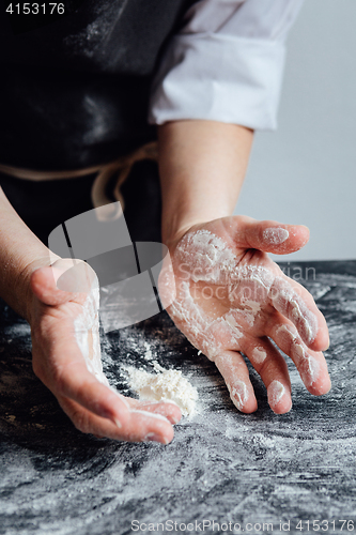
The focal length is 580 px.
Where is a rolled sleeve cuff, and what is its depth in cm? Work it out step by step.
Position in the image: (219, 80)
Edges: (152, 86), (281, 77)
Size in the image = sqrt((281 - 152)^2 + (86 - 77)^2) = 129 px
Real size: about 14.5 cm
Depth = focal length * real size / size in the image = 580 * 14.5 / 129 = 65.2 cm
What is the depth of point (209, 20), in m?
0.633
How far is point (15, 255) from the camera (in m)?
0.487
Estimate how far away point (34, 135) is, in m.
0.623
